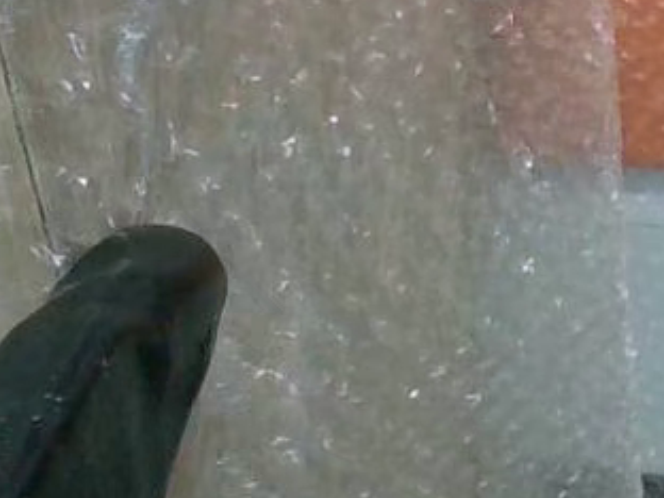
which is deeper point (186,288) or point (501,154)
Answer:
Point (501,154).
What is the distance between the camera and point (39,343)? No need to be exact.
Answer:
Roughly 7 cm.
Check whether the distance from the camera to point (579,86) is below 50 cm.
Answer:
Yes.
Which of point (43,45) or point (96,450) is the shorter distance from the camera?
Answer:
Point (96,450).
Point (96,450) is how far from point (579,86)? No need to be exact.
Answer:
Roughly 19 cm.
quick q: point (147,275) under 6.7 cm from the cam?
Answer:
No.
